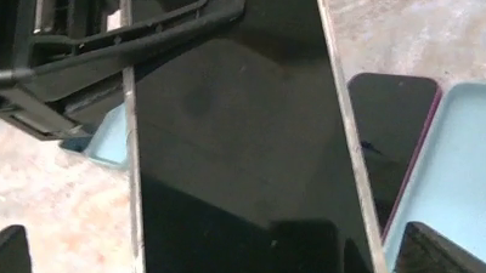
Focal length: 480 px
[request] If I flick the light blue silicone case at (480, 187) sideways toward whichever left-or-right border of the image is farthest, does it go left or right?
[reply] Left.
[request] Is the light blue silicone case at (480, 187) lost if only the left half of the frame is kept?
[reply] Yes.
